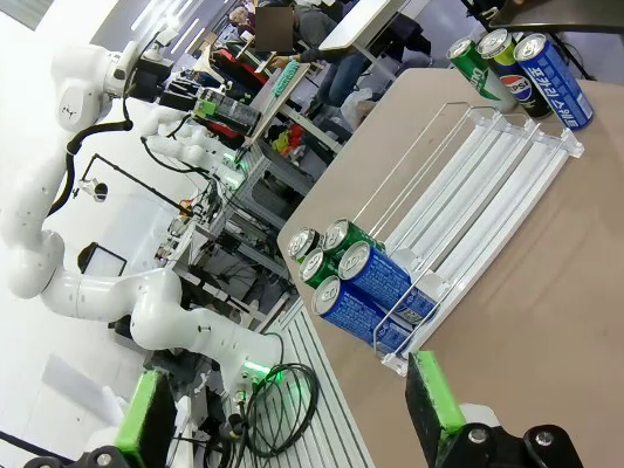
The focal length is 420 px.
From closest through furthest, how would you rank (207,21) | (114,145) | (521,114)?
1. (521,114)
2. (114,145)
3. (207,21)

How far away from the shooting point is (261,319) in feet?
9.923

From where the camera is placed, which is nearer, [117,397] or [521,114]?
[521,114]

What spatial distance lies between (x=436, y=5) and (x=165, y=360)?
4.268 metres

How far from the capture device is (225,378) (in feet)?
3.392

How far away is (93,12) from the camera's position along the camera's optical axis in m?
3.269

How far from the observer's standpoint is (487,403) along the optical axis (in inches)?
15.54

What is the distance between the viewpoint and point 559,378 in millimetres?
343

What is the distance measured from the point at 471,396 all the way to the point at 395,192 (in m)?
0.447

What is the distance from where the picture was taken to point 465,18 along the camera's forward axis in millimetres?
3075

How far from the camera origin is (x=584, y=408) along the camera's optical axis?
0.303 meters

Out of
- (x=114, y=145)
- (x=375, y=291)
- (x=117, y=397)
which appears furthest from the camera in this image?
(x=114, y=145)

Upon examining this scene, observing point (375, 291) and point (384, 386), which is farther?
point (384, 386)

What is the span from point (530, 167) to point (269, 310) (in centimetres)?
276.1

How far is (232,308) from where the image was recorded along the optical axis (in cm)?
315.8

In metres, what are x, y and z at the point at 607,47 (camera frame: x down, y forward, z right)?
(-0.955, 1.616, 1.466)

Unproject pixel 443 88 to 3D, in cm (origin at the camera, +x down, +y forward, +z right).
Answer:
(-31.5, 85.1, 28.0)

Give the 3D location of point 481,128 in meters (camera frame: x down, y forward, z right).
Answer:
(-0.179, 0.658, 0.282)

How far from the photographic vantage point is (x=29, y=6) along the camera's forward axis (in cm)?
300.9

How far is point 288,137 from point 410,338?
352.3 centimetres

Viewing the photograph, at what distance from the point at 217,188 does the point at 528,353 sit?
8.549 feet

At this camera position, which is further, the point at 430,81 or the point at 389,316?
the point at 430,81

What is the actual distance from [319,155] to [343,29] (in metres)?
1.584
